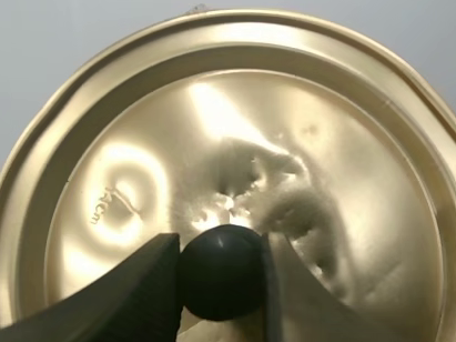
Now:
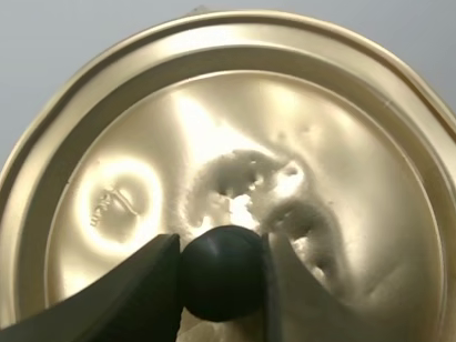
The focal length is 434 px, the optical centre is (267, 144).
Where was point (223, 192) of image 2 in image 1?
moved
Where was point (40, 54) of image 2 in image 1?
[15, 90]
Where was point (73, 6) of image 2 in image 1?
[55, 47]
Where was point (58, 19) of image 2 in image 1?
[38, 58]
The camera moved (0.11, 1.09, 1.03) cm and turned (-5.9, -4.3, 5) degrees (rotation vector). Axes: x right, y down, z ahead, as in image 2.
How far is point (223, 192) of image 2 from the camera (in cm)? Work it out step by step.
Same point in image 1: it moved, so can't triangulate
Depth ~ 14.2 cm
